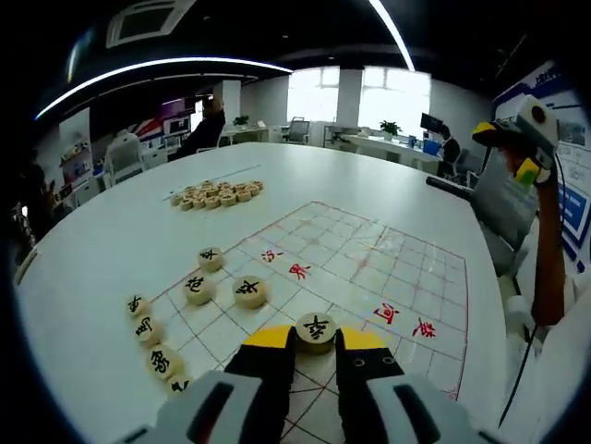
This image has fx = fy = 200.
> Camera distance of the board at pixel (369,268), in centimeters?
approx. 18.6 cm
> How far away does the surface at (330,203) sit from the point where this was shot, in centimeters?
approx. 31.3 cm
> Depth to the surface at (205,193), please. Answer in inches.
approx. 12.2 in
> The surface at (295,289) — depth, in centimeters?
approx. 16.1 cm
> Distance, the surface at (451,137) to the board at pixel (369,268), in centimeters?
approx. 341.7 cm
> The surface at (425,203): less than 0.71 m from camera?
yes
